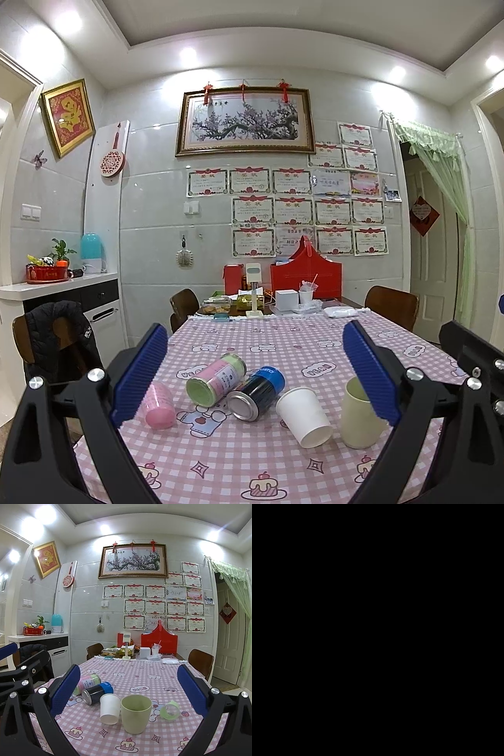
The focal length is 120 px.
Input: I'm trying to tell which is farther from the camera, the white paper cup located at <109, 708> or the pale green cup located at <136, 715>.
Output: The white paper cup.
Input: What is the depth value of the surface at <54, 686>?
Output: Its depth is about 7.3 cm.
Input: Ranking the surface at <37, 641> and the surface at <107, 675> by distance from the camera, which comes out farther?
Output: Farther: the surface at <37, 641>
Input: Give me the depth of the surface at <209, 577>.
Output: The depth is 135.6 cm.
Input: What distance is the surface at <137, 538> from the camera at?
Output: It's about 152.8 cm away.
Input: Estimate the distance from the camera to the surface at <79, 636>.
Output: The depth is 170.7 cm.
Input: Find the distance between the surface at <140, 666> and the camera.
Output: It's roughly 86.8 cm from the lens.
